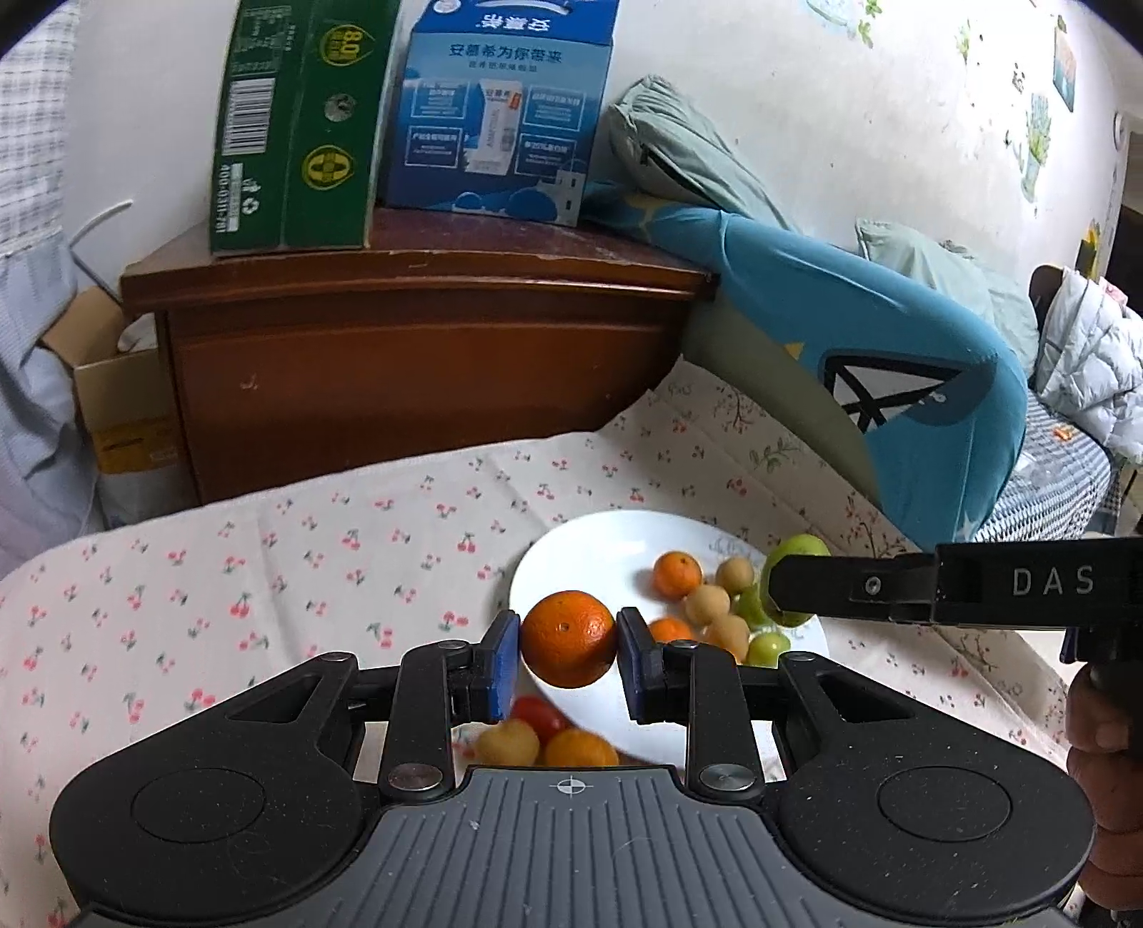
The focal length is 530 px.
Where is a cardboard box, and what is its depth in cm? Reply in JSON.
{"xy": [121, 400], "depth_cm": 38.4}
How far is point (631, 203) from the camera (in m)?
0.563
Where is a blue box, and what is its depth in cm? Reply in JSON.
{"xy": [500, 108], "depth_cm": 47.8}
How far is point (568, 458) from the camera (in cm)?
45.4
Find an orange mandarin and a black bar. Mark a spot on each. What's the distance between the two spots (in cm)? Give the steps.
Orange mandarin: at (569, 637), depth ≈ 13.9 cm
Black bar: at (892, 589), depth ≈ 12.4 cm
Offset across the image ≈ 8.9 cm
Depth offset = 13.9 − 12.4 = 1.5 cm
Distance = √(offset across the image² + depth offset²) = √(8.9² + 1.5²) = 9.0 cm
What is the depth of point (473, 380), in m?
0.429
